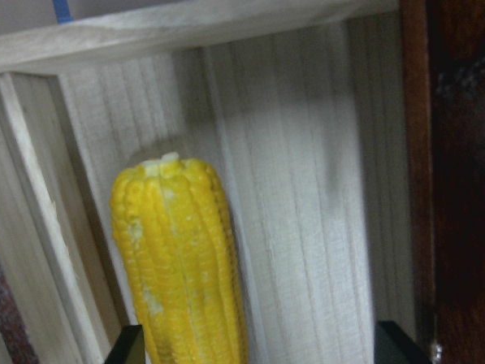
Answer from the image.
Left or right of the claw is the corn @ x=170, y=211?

Left

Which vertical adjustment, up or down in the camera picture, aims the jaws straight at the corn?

Up

